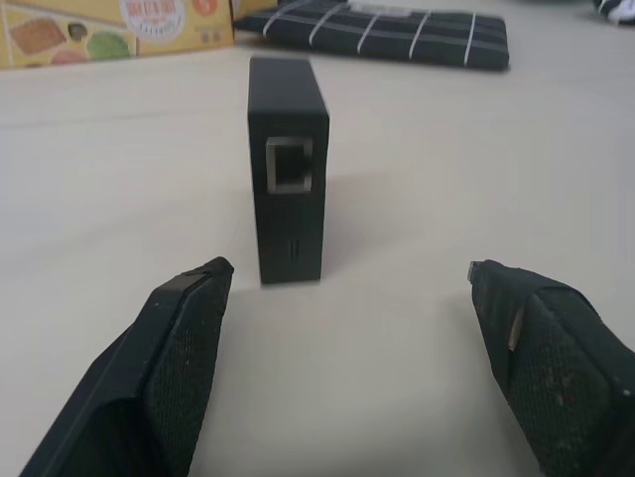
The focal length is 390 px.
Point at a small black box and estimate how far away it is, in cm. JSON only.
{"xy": [288, 108], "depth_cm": 8.5}
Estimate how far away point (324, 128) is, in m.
0.087
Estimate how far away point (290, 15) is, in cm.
31.9
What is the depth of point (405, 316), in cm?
10.8
